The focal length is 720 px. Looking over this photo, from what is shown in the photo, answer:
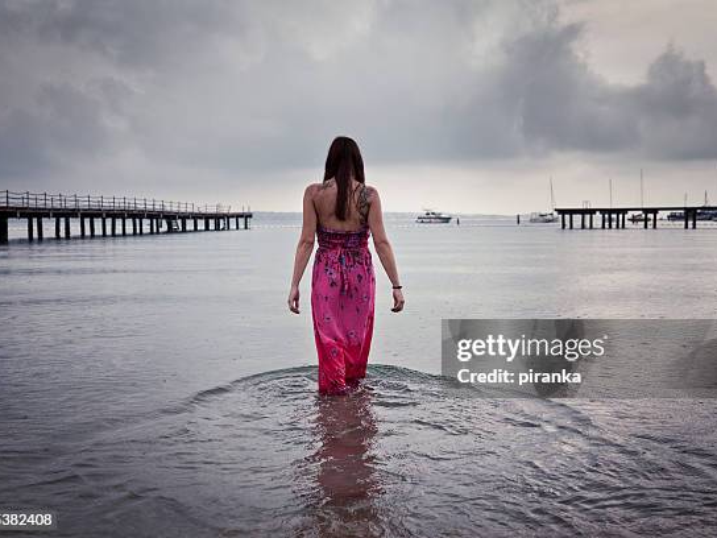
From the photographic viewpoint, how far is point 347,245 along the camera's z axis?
5432 millimetres

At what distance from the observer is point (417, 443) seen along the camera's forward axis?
178 inches

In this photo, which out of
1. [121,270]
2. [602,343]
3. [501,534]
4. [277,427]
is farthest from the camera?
[121,270]

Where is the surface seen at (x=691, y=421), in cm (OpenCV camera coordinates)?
(230, 105, 492)

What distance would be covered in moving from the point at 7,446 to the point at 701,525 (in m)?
3.90

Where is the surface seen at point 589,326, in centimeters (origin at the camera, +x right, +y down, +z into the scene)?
(318, 79, 981)

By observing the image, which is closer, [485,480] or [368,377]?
[485,480]

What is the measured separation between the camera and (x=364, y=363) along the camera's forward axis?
5758 mm

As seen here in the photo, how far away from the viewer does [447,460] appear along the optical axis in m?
4.17

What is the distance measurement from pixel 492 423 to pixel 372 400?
1059mm

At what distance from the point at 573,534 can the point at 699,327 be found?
23.8 ft

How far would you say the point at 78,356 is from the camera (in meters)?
7.74

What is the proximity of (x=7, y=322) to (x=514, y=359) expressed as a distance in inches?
289

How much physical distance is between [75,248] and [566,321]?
33642mm

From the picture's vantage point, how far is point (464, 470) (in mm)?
3996

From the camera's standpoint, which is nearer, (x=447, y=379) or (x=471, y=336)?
(x=447, y=379)

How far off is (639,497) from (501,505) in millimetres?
697

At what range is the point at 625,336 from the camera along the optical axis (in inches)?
346

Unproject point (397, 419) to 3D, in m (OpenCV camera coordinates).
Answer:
(0.27, 1.06, 5.06)

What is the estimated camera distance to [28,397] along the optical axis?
579 centimetres

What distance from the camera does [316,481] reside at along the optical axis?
3.80 metres

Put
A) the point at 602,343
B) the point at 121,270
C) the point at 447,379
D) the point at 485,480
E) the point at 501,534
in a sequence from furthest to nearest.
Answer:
the point at 121,270 > the point at 602,343 > the point at 447,379 > the point at 485,480 > the point at 501,534

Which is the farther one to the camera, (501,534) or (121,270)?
(121,270)
